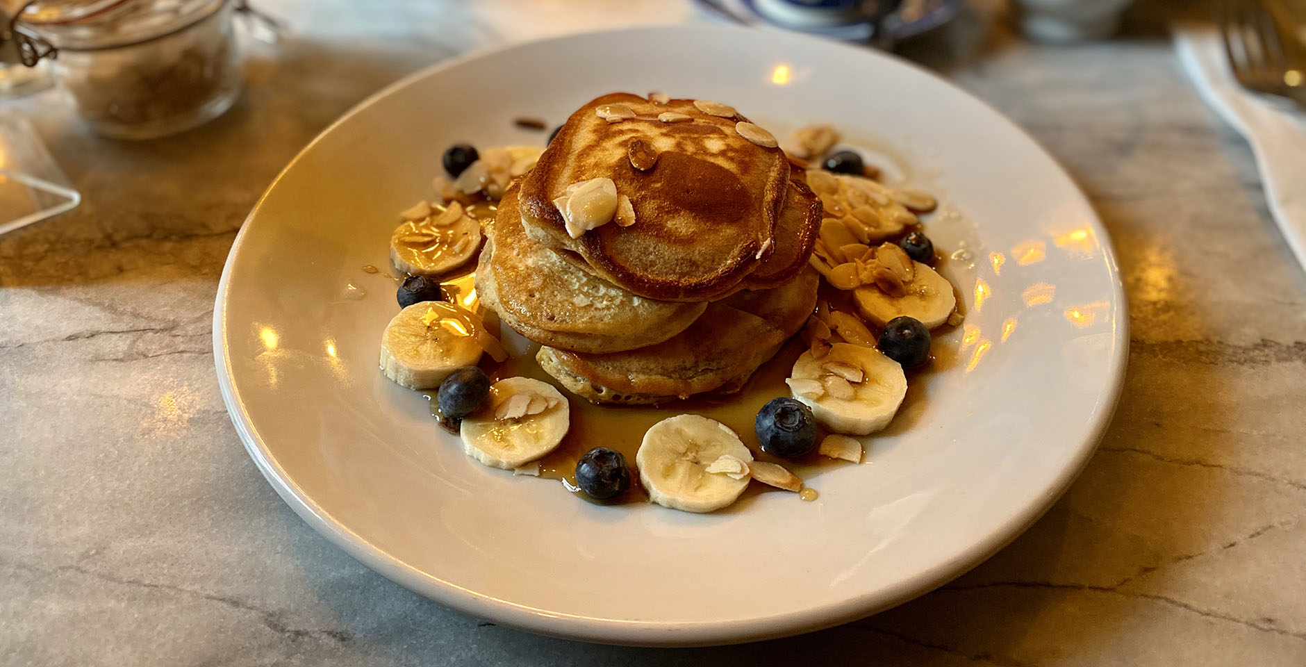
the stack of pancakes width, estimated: 0.105m
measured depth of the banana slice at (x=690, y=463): 0.303m
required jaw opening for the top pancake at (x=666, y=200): 0.074m
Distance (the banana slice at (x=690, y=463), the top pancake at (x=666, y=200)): 0.078m
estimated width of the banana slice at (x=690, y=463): 0.032m
